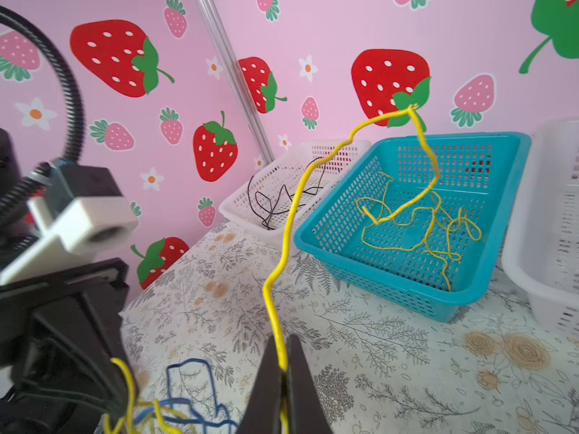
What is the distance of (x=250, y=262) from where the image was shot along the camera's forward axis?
0.581 meters

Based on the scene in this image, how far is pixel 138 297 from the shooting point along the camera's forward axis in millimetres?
637

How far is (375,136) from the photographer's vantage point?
2.146 ft

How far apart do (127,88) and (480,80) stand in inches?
31.41

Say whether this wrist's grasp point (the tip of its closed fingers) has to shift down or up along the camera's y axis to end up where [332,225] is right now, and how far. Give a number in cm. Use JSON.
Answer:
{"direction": "up", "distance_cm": 3.3}

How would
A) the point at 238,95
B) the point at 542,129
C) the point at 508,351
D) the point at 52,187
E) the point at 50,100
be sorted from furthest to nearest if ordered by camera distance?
the point at 238,95
the point at 50,100
the point at 542,129
the point at 508,351
the point at 52,187

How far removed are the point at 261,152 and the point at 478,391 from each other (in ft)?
2.812

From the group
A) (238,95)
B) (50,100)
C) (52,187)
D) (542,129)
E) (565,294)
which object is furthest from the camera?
(238,95)

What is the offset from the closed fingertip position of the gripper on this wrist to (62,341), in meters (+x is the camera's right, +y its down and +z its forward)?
(-0.139, 0.024, 0.055)

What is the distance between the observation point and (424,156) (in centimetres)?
51.8

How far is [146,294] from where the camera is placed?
0.636 meters

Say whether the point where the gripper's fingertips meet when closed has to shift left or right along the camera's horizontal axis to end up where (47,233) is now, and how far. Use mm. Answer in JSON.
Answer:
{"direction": "left", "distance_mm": 140}

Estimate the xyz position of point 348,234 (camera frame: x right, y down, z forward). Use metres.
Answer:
(0.118, 0.033, 0.495)

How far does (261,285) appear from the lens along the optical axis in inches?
20.17

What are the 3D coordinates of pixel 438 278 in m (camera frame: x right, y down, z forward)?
(0.229, 0.089, 0.383)

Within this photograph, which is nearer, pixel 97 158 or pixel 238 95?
pixel 97 158

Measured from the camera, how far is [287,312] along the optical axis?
43.8 cm

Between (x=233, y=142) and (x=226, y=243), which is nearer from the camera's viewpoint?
(x=226, y=243)

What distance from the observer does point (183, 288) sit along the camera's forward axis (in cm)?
59.7

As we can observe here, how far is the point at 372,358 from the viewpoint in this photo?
33.5 cm

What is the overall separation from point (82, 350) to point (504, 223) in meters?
0.413

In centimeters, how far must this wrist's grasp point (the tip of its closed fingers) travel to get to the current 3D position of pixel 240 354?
36.5

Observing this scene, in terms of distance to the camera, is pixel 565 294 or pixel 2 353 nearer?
pixel 2 353

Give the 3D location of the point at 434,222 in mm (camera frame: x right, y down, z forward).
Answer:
(272, 10, 463)

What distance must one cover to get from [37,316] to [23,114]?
0.593 meters

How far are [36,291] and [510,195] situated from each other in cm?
48.4

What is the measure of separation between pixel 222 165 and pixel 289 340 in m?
0.813
